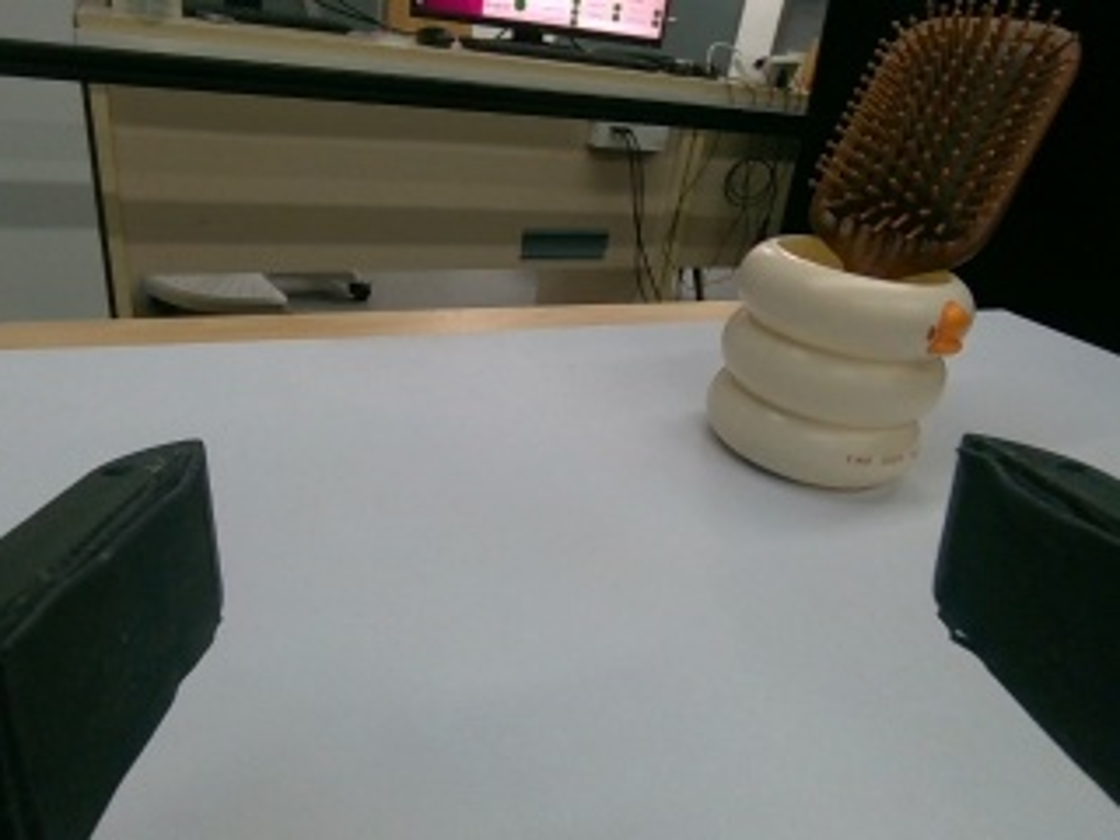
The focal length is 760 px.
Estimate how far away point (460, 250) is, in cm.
159.6
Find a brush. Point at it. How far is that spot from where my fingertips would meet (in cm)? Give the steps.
Where the fingertips would meet: pixel (562, 470), depth ≈ 11.4 cm
Brush: pixel (957, 96), depth ≈ 33.2 cm
Ahead = object depth - fingertip depth = 33.2 - 11.4 = 21.8 cm
Right of the fingertips ≈ 19.3 cm
Down from the fingertips ≈ -15.0 cm
Straight-line distance = √(ahead² + right² + down²) = √(21.8² + 19.3² + (-15.0)²) = 32.8 cm
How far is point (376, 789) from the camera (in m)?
0.19
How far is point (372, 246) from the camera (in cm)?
151.7
